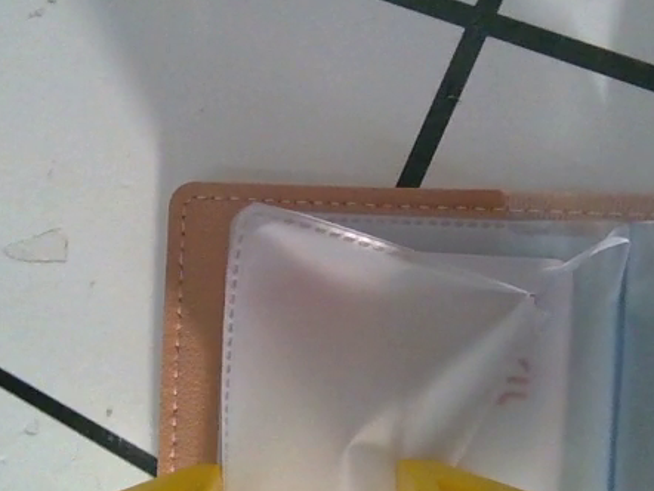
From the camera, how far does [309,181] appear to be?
108mm

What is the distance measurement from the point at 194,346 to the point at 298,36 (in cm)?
6.0

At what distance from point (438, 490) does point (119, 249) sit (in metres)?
0.075

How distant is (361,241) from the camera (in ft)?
0.320

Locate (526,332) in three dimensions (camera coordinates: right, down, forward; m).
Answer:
(0.031, 0.014, 0.093)

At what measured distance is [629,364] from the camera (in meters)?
0.090

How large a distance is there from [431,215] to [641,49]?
0.042 metres

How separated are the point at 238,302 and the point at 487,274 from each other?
0.042m

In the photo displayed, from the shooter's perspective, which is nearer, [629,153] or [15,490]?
[629,153]

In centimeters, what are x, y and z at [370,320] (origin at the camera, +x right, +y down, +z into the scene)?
(0.7, 1.2, 9.6)

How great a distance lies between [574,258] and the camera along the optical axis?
9.3 centimetres

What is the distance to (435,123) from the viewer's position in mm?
104

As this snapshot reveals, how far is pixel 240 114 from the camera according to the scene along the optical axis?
111mm

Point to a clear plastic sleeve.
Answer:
(370, 343)

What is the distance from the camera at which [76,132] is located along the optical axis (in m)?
0.118

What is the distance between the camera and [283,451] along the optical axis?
9.8 cm

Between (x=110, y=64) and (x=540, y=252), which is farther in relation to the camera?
(x=110, y=64)

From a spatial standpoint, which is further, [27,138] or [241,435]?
[27,138]
